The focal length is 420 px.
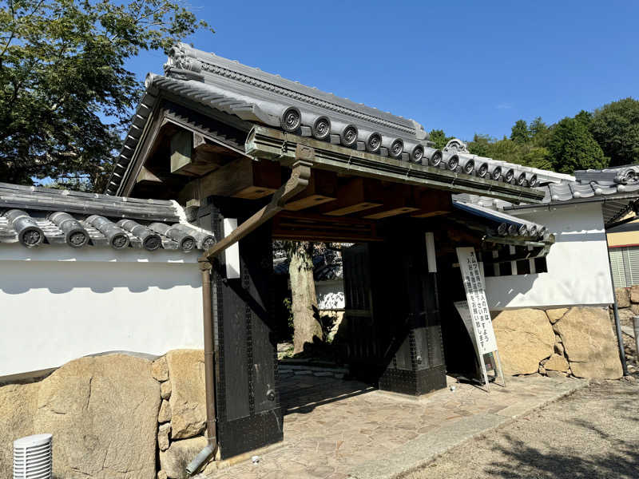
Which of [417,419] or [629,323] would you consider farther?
[629,323]

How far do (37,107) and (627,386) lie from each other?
1612 centimetres

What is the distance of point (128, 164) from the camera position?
21.2 ft

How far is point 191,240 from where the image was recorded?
4.91 meters

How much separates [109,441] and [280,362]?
9093mm

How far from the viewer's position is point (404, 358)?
785 cm

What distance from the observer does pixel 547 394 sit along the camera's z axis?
7.39m

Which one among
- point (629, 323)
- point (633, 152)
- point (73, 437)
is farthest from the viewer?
point (633, 152)

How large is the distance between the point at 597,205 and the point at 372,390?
19.6 ft

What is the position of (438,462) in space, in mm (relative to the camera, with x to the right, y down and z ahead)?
(1414, 2644, 4969)

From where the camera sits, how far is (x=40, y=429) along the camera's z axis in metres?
3.83

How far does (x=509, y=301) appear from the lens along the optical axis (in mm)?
9391

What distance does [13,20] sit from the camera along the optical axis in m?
11.8

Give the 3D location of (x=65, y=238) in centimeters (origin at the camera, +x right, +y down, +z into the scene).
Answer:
(-241, -1, 397)

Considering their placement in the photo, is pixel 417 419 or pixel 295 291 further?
pixel 295 291

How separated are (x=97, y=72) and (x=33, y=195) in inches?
398

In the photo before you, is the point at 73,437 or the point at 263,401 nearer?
the point at 73,437

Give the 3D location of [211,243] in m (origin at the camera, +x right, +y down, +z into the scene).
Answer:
(-1.31, 0.04, 5.09)

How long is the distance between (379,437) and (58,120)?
1349 centimetres

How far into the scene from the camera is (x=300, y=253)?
45.6ft

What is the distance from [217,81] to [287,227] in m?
2.44

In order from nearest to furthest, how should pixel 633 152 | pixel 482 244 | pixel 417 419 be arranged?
pixel 417 419 < pixel 482 244 < pixel 633 152

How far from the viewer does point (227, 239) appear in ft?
15.6
